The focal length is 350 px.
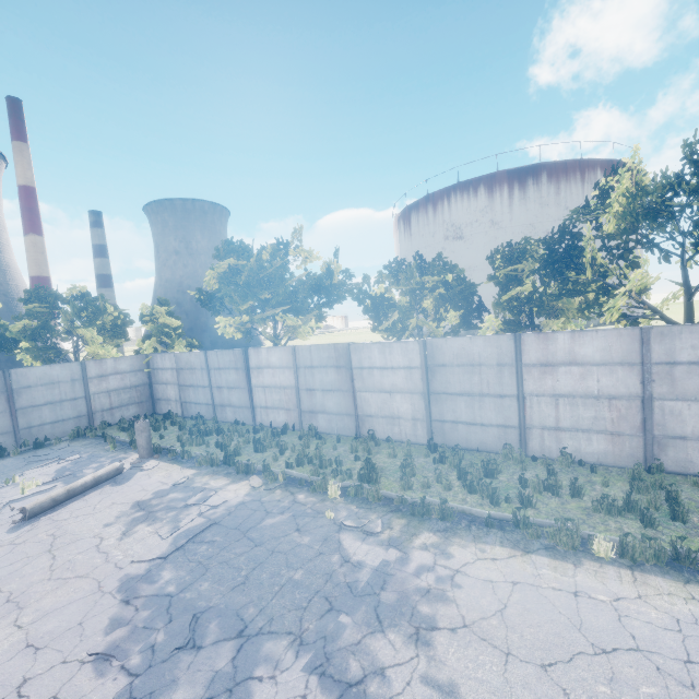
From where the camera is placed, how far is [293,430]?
1530cm

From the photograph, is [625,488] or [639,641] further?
[625,488]

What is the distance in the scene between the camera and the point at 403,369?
479 inches

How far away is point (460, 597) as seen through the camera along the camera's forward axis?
18.1 ft

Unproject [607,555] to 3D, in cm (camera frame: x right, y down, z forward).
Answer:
(443, 353, 600)

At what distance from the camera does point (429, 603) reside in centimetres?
545

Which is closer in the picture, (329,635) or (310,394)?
(329,635)

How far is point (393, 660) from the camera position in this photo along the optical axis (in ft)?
15.1

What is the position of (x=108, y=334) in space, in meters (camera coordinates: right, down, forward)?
(-15.00, -0.92, 21.77)

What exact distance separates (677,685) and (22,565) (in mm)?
11166

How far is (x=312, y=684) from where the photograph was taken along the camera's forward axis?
4.37m

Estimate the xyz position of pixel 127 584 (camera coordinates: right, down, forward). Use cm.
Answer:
(-411, 436, 647)

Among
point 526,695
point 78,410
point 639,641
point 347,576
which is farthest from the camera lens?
point 78,410

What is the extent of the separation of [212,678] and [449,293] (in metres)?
14.2

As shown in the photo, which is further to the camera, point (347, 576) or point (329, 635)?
point (347, 576)

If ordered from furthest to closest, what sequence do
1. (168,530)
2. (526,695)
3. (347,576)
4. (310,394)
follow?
(310,394)
(168,530)
(347,576)
(526,695)

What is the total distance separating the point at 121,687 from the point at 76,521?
6.02m

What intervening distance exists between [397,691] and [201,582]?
12.8 ft

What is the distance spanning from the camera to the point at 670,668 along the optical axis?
13.7ft

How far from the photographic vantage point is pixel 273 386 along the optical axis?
1581 centimetres

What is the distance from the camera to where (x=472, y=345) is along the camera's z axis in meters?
11.0

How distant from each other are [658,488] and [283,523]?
872 cm

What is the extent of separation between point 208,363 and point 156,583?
12.6m
